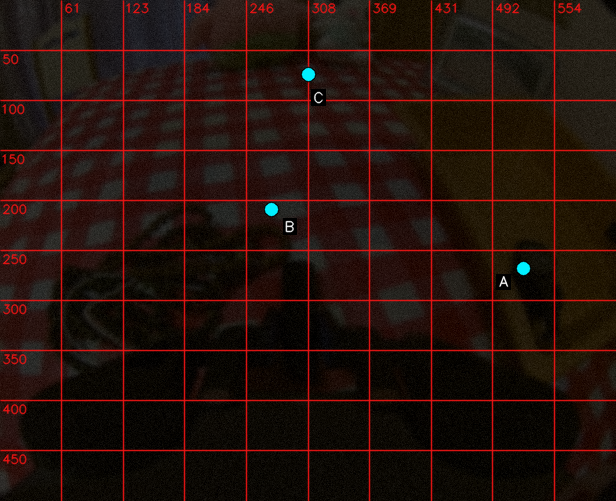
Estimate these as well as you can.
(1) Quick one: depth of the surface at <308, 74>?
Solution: 41.3 centimetres
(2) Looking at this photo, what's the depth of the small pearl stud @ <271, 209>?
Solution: 22.0 centimetres
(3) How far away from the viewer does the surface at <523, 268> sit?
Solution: 16.7 centimetres
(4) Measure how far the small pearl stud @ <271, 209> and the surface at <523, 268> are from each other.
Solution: 20.2 centimetres
